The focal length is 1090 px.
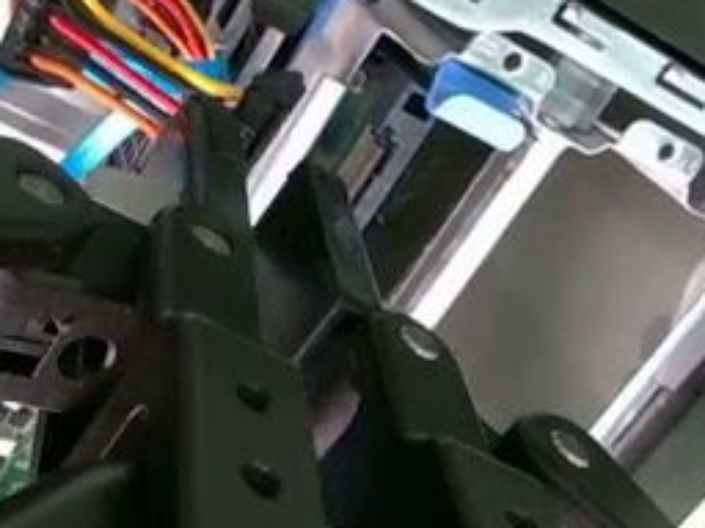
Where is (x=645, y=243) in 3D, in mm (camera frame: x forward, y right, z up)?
(256, 64, 5)

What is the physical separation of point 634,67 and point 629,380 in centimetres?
6.4

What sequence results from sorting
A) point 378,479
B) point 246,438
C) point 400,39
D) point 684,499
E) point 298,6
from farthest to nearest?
1. point 684,499
2. point 400,39
3. point 298,6
4. point 378,479
5. point 246,438

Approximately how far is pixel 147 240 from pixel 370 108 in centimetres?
9.0

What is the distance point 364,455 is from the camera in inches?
4.51

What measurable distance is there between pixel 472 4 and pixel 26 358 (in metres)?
0.096

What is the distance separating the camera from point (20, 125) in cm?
32.5

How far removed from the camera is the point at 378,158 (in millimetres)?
197

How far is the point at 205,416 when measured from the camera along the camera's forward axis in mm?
86

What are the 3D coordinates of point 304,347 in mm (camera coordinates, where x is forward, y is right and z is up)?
(130, -6, -10)

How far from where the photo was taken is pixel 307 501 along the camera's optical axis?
85 mm

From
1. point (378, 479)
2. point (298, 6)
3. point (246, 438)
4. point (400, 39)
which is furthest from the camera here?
point (400, 39)

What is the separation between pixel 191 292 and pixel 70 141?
238 mm

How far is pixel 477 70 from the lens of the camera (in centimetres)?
18.9

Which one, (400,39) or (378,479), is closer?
(378,479)

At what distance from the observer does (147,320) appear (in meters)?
0.105

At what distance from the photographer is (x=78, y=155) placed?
28.3 centimetres

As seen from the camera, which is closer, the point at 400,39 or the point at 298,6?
the point at 298,6

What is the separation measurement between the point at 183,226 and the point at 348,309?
23 millimetres

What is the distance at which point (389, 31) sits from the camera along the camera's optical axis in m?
0.195

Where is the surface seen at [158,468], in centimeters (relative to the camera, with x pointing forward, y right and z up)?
(8.4, -1.5, -1.6)

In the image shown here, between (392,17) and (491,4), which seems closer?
(491,4)
